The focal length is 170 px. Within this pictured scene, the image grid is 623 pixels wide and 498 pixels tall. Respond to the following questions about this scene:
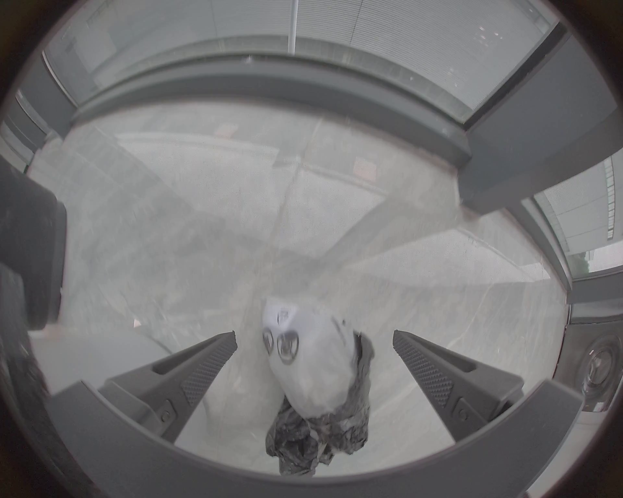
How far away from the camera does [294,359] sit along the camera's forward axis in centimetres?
10.0

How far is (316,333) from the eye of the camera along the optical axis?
4.21 inches
